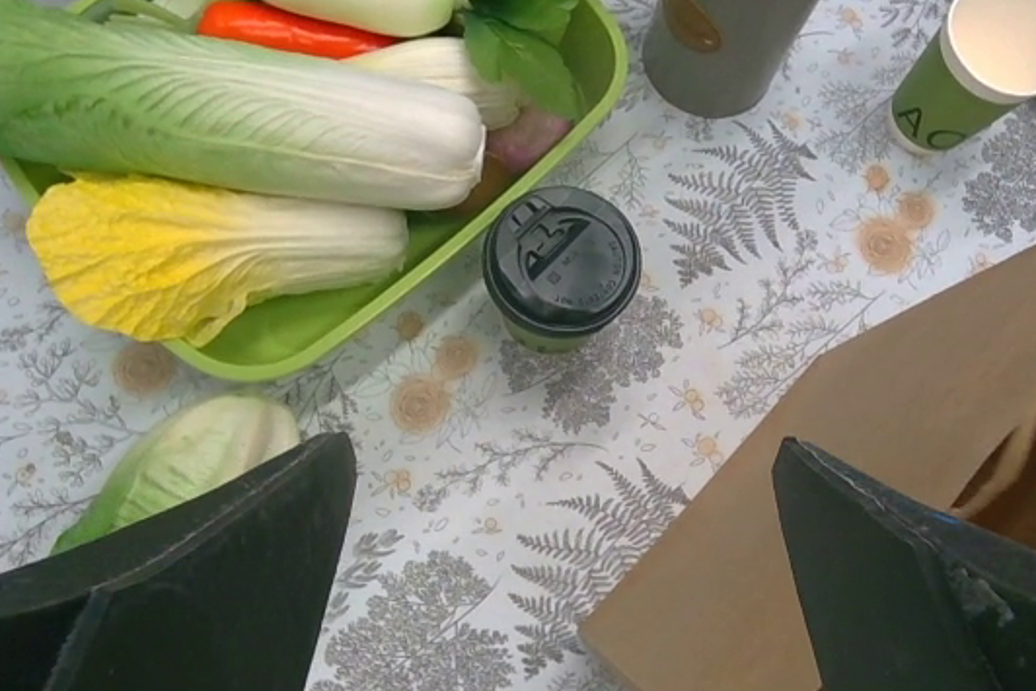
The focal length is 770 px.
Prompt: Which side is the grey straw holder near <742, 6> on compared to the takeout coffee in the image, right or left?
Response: right

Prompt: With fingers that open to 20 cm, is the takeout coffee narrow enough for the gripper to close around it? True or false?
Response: true

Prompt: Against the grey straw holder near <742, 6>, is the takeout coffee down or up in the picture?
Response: down

